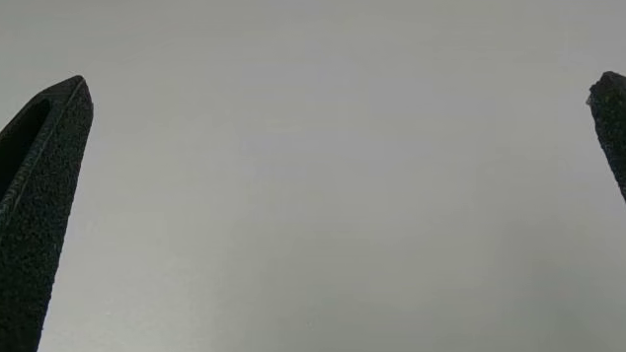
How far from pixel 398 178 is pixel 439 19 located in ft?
0.427

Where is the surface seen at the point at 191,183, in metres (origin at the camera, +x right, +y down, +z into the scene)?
(-0.055, 0.003, 0.286)

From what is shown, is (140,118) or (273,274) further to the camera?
(140,118)

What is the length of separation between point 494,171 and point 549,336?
3.13 inches

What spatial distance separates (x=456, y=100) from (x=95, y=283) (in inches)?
7.43

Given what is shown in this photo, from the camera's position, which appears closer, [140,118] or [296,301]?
[296,301]

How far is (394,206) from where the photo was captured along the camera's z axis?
27.5cm

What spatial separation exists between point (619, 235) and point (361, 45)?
16.5cm

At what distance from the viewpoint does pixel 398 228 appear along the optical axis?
267 mm

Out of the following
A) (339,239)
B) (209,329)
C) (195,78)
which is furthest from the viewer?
(195,78)

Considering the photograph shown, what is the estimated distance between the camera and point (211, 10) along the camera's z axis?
0.384 m

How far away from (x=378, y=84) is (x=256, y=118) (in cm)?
6.7

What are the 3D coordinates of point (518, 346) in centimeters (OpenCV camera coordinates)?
(7.2, 5.9, 23.1)

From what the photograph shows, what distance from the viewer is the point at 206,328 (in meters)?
0.239

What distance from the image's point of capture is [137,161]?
297mm

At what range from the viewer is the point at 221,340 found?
0.236 m

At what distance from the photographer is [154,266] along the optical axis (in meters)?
0.257

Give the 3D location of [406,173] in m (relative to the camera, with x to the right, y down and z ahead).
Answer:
(0.041, -0.002, 0.287)

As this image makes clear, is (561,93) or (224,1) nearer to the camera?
(561,93)

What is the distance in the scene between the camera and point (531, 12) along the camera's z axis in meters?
0.370

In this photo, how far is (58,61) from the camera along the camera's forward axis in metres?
0.353

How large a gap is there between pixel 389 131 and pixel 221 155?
0.080 m

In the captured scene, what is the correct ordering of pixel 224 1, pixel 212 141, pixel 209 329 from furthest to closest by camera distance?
pixel 224 1 → pixel 212 141 → pixel 209 329
